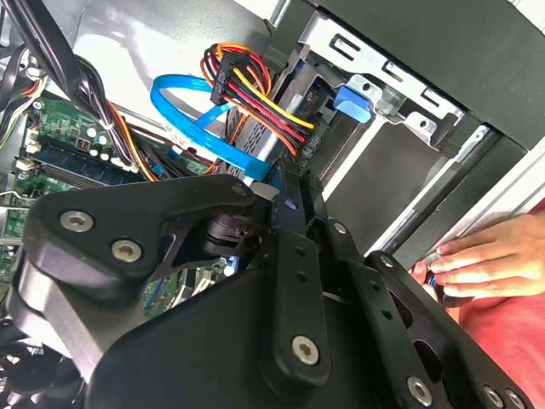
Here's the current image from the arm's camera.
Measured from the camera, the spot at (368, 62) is 0.13 metres away.
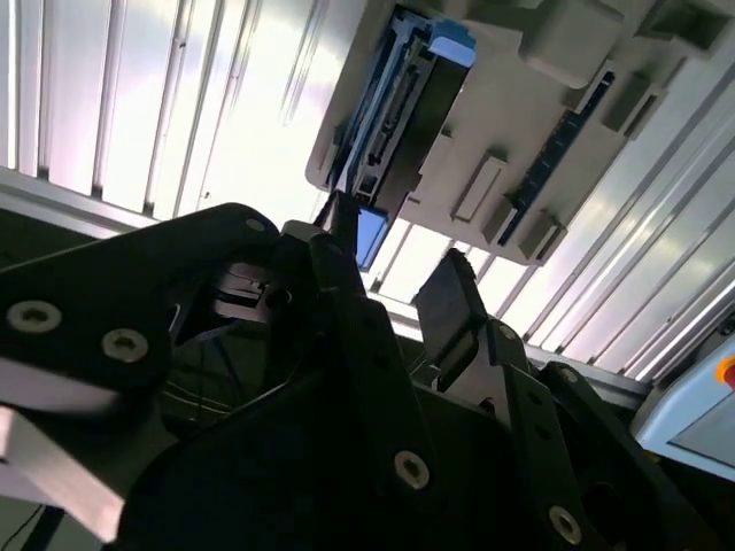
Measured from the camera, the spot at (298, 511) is 0.06 metres away.
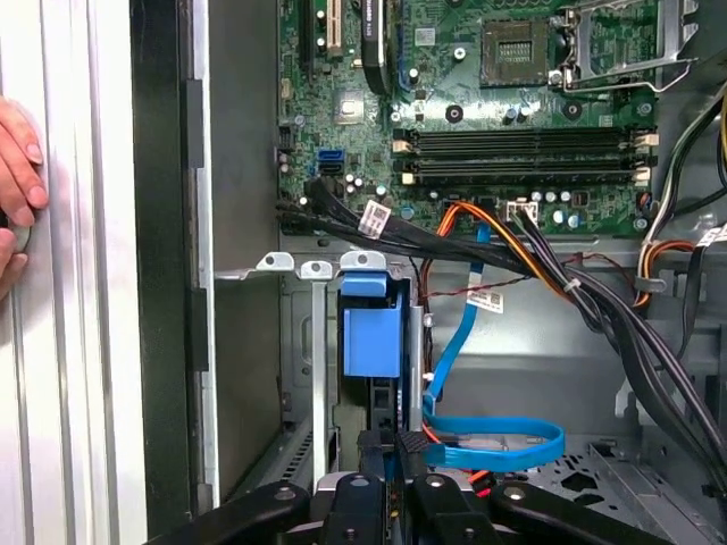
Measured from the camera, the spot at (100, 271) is 0.36 metres away.
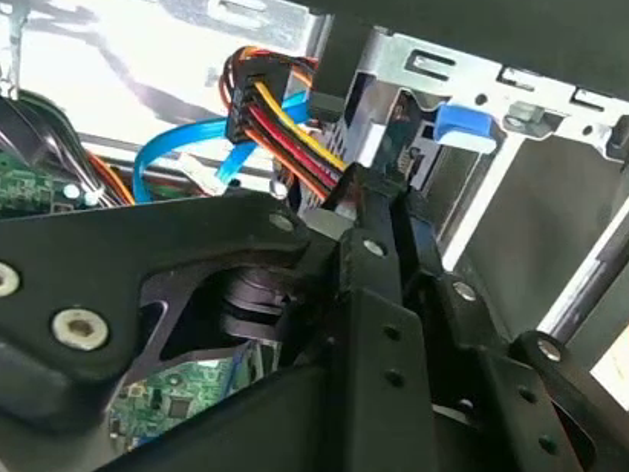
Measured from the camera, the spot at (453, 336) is 0.11 metres away.
